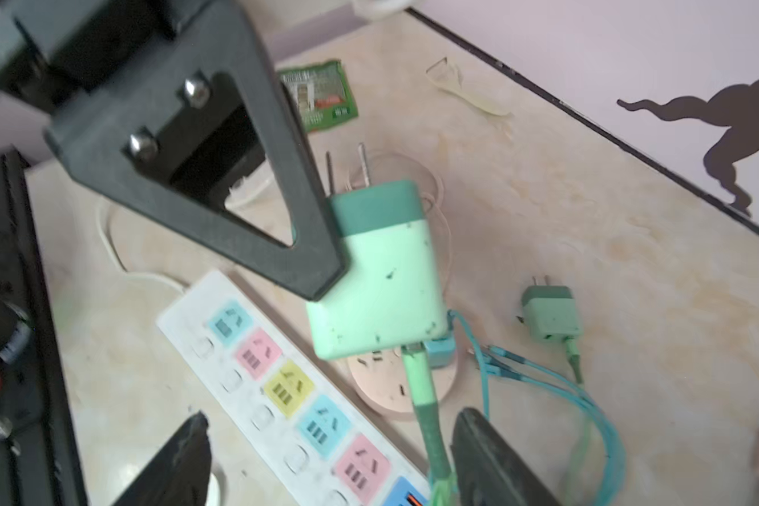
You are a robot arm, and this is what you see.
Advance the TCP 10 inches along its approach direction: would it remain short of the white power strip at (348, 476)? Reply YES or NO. NO.
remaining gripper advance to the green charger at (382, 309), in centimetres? 2.4 centimetres.
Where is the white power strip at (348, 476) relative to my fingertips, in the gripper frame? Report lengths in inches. Right: 0.6 inches, down: 8.4 inches, forward: 4.6 inches.
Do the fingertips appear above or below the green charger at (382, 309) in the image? Below.
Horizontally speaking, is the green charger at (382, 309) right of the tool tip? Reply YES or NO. YES.
